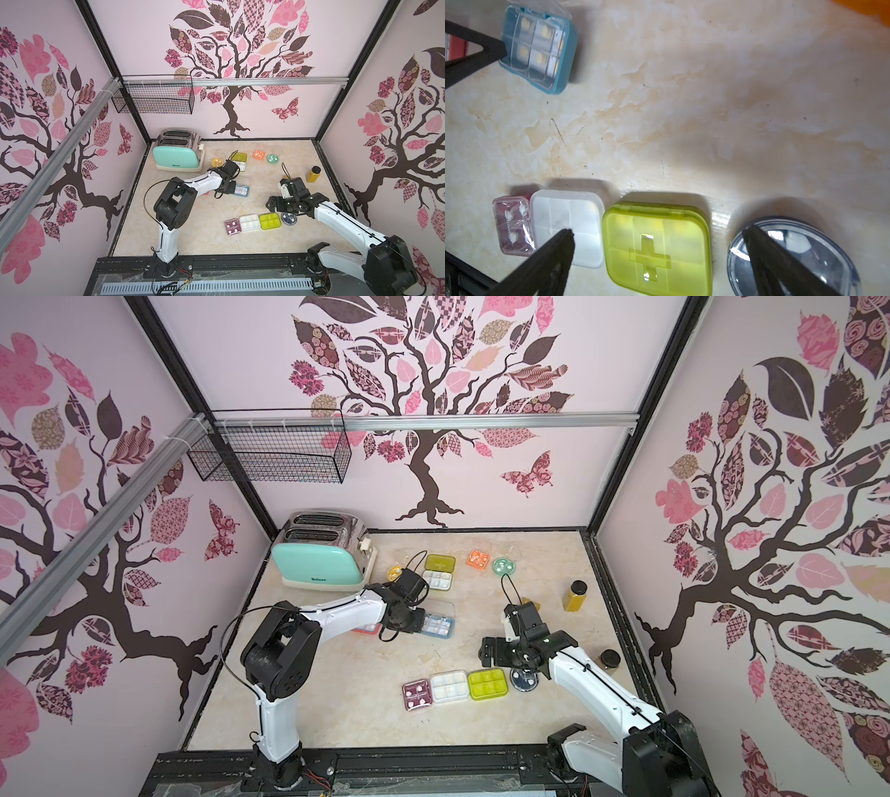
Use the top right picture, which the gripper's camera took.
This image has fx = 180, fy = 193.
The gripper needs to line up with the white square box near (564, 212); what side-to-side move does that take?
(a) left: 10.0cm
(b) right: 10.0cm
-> (a)
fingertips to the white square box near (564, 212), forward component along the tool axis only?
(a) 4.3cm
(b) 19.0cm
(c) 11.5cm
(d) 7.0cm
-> (d)
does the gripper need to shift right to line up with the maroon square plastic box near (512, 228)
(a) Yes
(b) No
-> (b)
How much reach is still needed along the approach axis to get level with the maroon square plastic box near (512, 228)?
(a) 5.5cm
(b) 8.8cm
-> (b)
